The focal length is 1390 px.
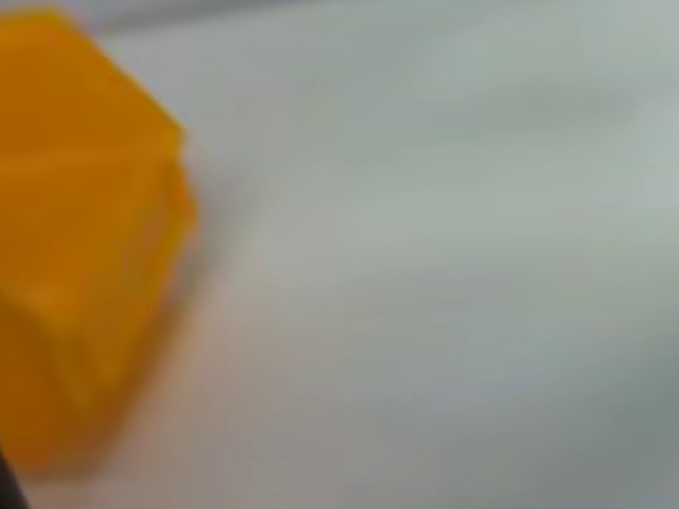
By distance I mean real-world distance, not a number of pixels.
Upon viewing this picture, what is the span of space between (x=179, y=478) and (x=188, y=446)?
0.054 ft

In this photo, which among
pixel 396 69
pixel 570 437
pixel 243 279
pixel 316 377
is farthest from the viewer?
pixel 396 69

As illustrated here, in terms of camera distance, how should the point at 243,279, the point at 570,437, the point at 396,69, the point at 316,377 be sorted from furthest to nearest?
the point at 396,69 > the point at 243,279 > the point at 316,377 > the point at 570,437

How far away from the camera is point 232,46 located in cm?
84.6

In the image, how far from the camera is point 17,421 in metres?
0.479

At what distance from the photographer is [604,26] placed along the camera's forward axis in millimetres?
729

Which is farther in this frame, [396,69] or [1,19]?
[396,69]

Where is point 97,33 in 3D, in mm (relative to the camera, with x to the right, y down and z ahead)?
(-153, -142, 900)

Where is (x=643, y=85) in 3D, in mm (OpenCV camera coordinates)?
(145, -81, 653)

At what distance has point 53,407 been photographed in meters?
0.475

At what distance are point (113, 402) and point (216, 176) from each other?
186mm

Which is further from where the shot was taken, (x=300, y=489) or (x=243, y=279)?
(x=243, y=279)

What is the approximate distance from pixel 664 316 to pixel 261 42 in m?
0.423

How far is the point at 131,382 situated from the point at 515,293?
0.147 metres

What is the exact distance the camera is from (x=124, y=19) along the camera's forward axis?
35.16 inches

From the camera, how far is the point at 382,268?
561mm

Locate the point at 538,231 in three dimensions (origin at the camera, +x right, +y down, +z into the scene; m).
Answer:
(0.080, -0.009, 0.554)

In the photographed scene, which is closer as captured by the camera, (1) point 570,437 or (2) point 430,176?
(1) point 570,437

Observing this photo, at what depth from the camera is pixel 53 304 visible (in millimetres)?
461

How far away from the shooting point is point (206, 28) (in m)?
0.888

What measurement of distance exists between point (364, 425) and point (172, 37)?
47.6cm

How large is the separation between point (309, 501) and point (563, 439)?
0.082 m

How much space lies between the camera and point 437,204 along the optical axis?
59.7cm
